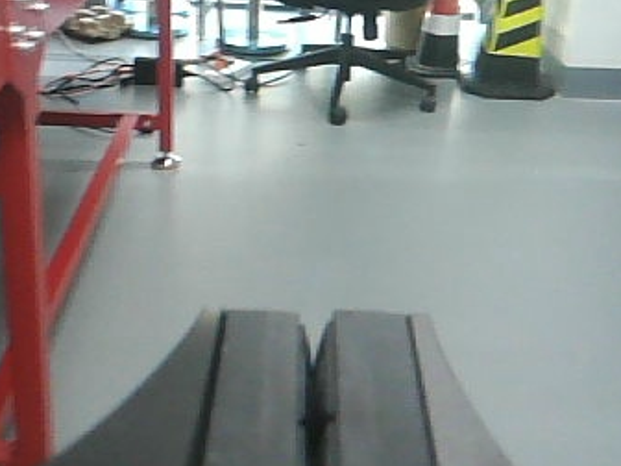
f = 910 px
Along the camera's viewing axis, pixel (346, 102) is 314.4 cm out.
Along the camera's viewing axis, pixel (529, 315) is 190.0 cm out.
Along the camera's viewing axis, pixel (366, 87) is 328.8 cm out.
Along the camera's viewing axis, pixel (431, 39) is 346.9 cm out.
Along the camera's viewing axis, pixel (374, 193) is 242.7 cm out.
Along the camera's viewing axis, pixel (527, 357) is 175.8 cm out.
